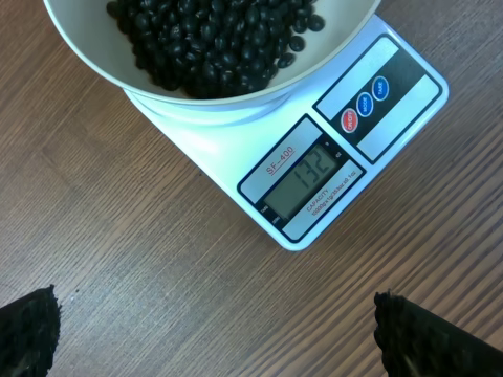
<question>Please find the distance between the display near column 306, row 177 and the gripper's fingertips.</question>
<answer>That's about 5.7in.</answer>
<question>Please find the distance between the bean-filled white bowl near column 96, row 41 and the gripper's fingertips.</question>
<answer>That's about 6.2in.</answer>
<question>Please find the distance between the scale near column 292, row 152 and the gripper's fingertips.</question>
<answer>That's about 5.8in.</answer>
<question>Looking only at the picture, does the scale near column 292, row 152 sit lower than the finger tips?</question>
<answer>No.</answer>
